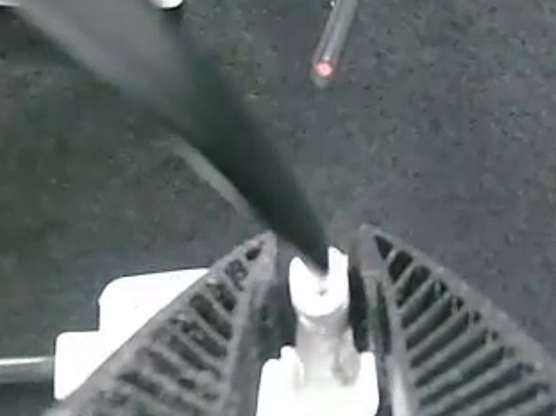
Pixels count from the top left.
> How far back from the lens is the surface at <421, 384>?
Approx. 9.8 centimetres.
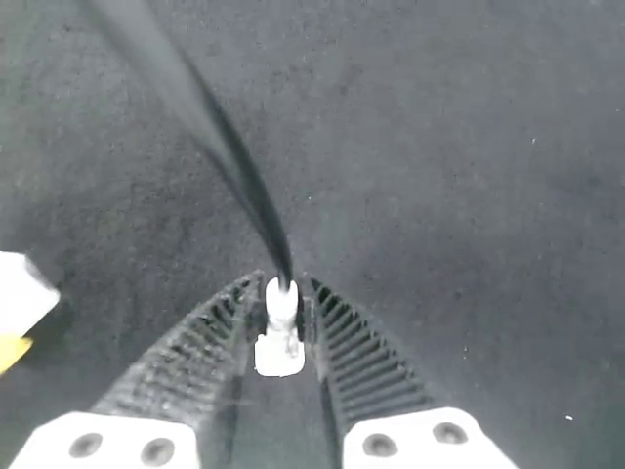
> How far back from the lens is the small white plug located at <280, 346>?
Approx. 13.1 centimetres.
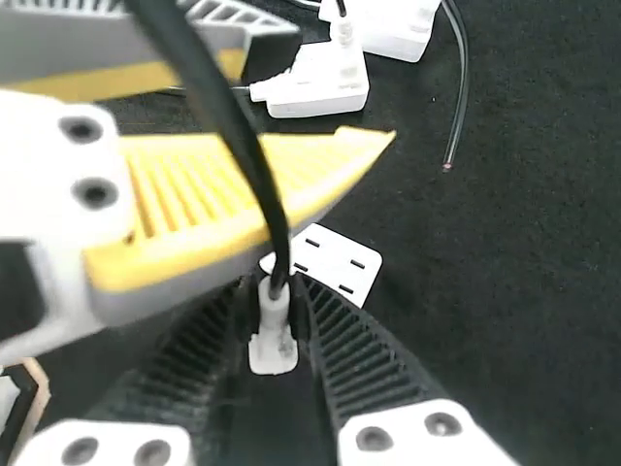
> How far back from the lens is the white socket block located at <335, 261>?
Approx. 19.3 centimetres.
